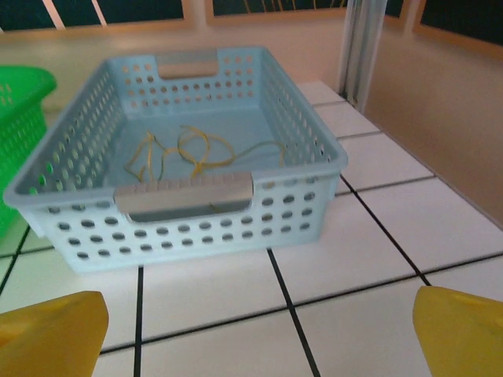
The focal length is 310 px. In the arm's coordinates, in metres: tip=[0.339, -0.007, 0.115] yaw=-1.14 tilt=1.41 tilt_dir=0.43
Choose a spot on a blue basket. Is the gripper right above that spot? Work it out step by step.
Blue basket: pixel (107, 221)
Where the gripper would land: below the picture
Offset right in the picture ~ -0.096 m
Offset up in the picture ~ 0.094 m
Picture right, in the arm's axes = (cos(yaw), sin(yaw)) = (cos(-1.14), sin(-1.14)) = (0.418, -0.909)
Picture up, in the arm's axes = (-sin(yaw), cos(yaw)) = (0.909, 0.418)
Move = offset right * picture right + offset up * picture up = -0.096 * (0.418, -0.909) + 0.094 * (0.909, 0.418) = (0.045, 0.127) m
New position = tip + move = (0.339, -0.007) + (0.045, 0.127) = (0.384, 0.120) m
Distance to move = sqrt(0.045**2 + 0.127**2) = 0.135 m
Lined up (within 0.02 m)? 0.135 >= 0.02, so no
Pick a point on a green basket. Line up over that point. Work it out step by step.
Green basket: pixel (21, 114)
Where the gripper would land: below the picture
Offset right in the picture ~ -0.193 m
Offset up in the picture ~ 0.190 m
Picture right, in the arm's axes = (cos(yaw), sin(yaw)) = (cos(-1.14), sin(-1.14)) = (0.418, -0.909)
Picture up, in the arm's axes = (-sin(yaw), cos(yaw)) = (0.909, 0.418)
Move = offset right * picture right + offset up * picture up = -0.193 * (0.418, -0.909) + 0.190 * (0.909, 0.418) = (0.092, 0.255) m
New position = tip + move = (0.339, -0.007) + (0.092, 0.255) = (0.431, 0.248) m
Distance to move = sqrt(0.092**2 + 0.255**2) = 0.271 m
Already lined up (within 0.02 m)? 0.271 >= 0.02, so no
